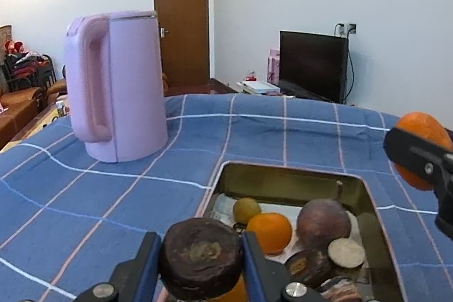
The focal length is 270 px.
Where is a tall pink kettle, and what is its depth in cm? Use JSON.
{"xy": [111, 53], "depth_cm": 30.4}
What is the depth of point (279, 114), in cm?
41.3
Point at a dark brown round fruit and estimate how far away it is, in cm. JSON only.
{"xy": [201, 262], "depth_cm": 10.2}
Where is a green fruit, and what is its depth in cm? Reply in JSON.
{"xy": [245, 209], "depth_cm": 24.3}
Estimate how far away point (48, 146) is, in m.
0.371
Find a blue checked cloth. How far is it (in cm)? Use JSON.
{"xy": [43, 223], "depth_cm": 25.0}
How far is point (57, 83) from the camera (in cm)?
295.4
